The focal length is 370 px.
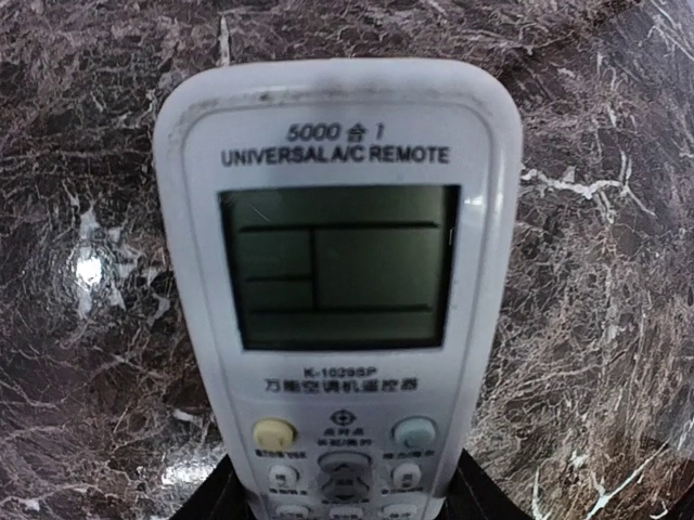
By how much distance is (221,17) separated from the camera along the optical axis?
126mm

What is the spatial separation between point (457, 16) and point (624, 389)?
242 millimetres

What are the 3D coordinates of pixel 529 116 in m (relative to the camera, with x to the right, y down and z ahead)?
(0.098, -0.074, 0.162)

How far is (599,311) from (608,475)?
12.6 cm

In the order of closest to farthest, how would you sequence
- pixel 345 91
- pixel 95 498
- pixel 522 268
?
pixel 345 91, pixel 95 498, pixel 522 268

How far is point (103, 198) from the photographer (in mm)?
115

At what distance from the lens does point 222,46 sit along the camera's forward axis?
0.126 metres

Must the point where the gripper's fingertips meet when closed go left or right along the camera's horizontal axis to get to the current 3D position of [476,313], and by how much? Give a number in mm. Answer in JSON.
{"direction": "right", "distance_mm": 18}

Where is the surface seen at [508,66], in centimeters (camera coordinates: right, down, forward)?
(8.8, -10.1, 16.0)

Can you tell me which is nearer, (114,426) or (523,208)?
(114,426)

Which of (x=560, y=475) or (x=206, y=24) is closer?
(x=206, y=24)

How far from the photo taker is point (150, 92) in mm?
119

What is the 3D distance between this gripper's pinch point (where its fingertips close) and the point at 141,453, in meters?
0.082

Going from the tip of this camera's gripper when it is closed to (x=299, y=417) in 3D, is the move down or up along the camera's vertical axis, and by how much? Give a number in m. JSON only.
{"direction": "up", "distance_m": 0.028}

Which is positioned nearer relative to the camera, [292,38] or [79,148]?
[79,148]

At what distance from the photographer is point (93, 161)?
11.4 cm

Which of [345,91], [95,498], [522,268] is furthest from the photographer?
[522,268]

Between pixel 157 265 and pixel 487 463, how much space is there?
6.62 inches

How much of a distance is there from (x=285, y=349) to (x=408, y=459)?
34 millimetres

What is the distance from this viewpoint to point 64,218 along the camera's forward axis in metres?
0.110

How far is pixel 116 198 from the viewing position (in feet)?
0.380

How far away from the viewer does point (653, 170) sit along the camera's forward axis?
195mm

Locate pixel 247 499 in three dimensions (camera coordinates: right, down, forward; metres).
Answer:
(-0.020, 0.054, 0.071)

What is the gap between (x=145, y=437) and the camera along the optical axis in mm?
116

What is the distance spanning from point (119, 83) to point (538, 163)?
191mm

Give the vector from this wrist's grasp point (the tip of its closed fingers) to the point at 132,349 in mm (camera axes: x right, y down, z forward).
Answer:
(-75, -23, 24)

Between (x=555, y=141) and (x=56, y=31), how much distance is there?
24.7 cm
